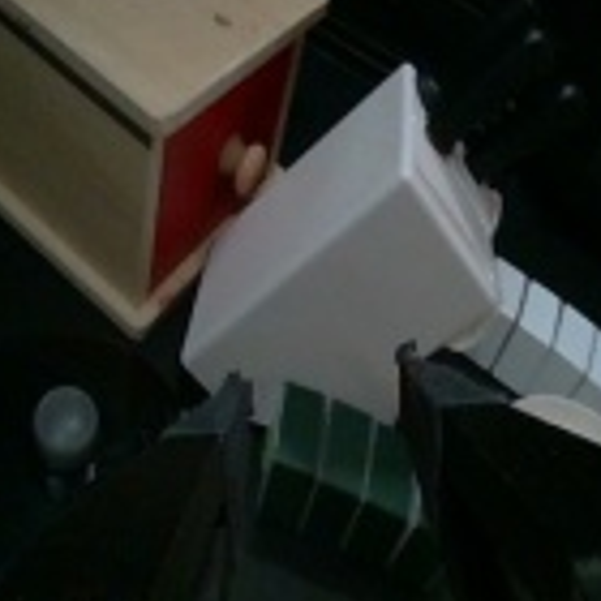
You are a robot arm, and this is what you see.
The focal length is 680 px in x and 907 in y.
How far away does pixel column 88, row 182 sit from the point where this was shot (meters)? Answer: 0.349 m
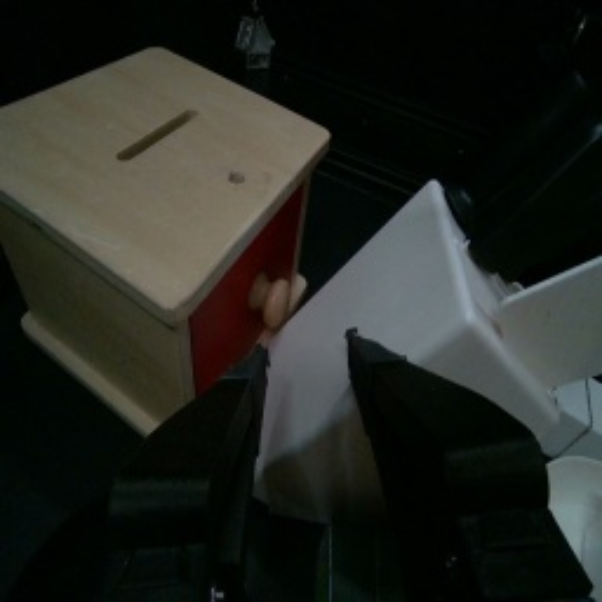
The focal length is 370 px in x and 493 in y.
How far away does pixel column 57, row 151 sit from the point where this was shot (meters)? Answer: 0.191 m
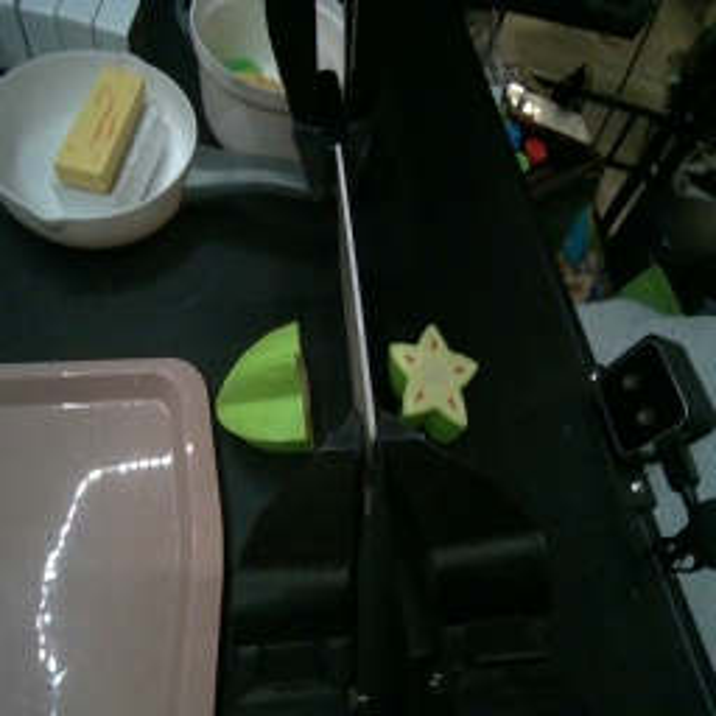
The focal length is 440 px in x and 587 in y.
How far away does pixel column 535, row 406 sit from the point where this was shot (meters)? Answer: 0.274 m
